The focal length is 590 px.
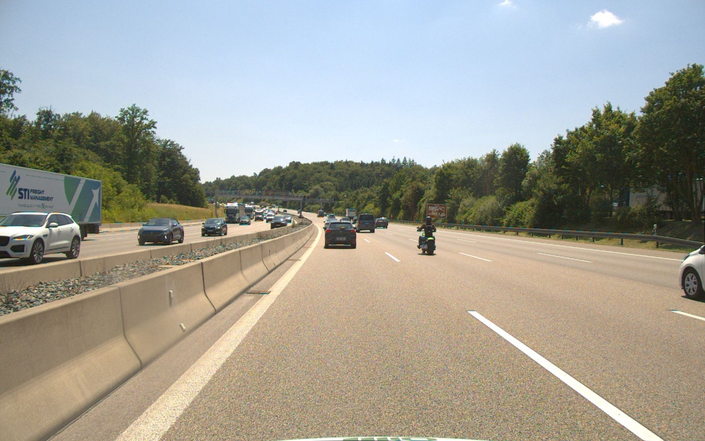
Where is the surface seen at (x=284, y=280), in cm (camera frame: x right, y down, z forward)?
(-183, 150, 1475)

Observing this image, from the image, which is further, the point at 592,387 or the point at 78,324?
the point at 592,387

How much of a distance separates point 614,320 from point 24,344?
8016mm

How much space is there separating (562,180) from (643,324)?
56.9 m

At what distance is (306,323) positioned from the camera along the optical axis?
8796 millimetres

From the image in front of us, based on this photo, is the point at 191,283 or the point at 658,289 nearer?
the point at 191,283

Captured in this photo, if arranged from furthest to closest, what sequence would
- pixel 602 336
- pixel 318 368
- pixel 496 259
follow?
pixel 496 259 > pixel 602 336 > pixel 318 368

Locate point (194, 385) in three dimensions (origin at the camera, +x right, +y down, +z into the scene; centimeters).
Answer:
(-152, 148, 547)

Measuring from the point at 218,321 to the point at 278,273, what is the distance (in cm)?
774

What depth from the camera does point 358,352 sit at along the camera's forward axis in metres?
6.89

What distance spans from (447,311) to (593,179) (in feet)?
171

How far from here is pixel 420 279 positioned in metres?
15.2

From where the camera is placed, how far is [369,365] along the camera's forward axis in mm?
6320

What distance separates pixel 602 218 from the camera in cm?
5585

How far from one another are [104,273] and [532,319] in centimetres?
699

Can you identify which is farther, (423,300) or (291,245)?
(291,245)

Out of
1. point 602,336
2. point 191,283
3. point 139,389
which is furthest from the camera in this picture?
point 191,283

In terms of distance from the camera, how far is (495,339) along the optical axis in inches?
303

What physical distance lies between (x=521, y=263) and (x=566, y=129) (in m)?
46.8

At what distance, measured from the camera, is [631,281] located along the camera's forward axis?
14604mm

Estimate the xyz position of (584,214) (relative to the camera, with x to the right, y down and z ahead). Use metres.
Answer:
(23.07, -0.28, 60.47)

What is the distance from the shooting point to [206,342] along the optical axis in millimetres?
7330

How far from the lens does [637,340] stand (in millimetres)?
7547
